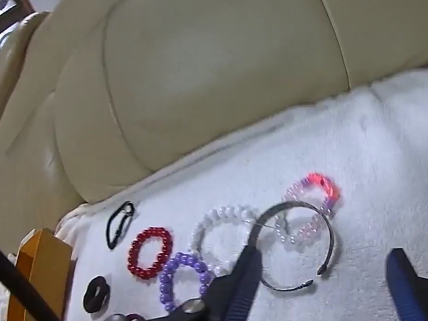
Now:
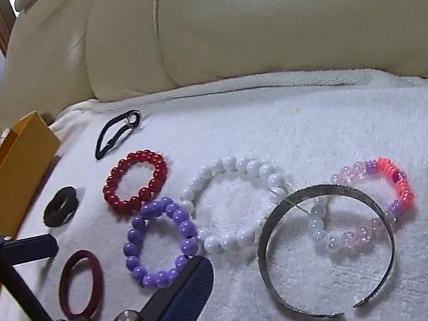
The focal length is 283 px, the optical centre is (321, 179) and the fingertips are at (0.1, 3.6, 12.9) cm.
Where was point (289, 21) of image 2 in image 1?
[218, 95]
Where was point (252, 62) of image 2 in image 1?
[203, 135]
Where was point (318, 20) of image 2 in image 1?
[238, 87]
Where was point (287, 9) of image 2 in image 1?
[213, 87]
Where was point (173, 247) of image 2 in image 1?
[194, 285]
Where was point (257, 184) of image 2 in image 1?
[236, 221]
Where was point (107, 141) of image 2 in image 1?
[115, 232]
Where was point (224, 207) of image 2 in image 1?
[219, 245]
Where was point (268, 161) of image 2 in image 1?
[238, 204]
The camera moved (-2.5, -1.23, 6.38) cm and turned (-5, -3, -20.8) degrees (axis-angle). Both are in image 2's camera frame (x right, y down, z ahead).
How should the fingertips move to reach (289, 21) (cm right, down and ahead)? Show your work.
Match in image 1: (218, 95)
Lens distortion: too large to triangulate
Estimated depth ~ 20.5 cm
Right of the camera ~ -2.6 cm
Down from the camera ~ -13.0 cm
From the fingertips = (right, down, depth) - fingertips = (-2.6, -13.0, 20.5) - (0.1, 3.6, 12.9) = (-2.7, -16.6, 7.6) cm
Between the fingers? no
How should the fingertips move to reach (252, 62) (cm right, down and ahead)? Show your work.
Match in image 1: (203, 135)
Lens distortion: too large to triangulate
Estimated depth ~ 22.9 cm
Right of the camera ~ -6.0 cm
Down from the camera ~ -10.3 cm
From the fingertips = (right, down, depth) - fingertips = (-6.0, -10.3, 22.9) - (0.1, 3.6, 12.9) = (-6.1, -13.9, 10.0) cm
Between the fingers? no
